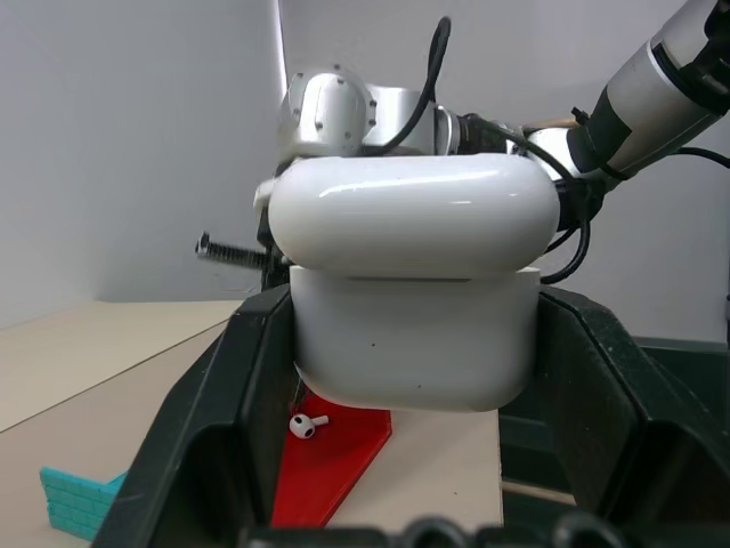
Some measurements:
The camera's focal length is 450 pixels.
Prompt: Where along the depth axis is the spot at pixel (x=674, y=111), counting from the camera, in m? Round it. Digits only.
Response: 0.27

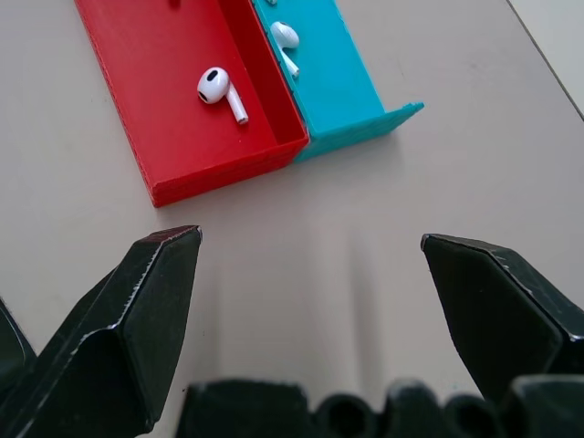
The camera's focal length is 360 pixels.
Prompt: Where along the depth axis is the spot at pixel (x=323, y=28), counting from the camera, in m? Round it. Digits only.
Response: 0.22

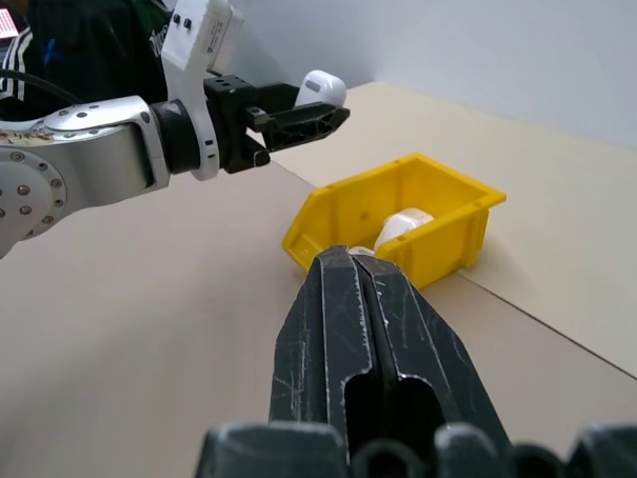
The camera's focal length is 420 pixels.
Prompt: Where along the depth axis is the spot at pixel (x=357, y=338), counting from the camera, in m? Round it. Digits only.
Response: 0.06

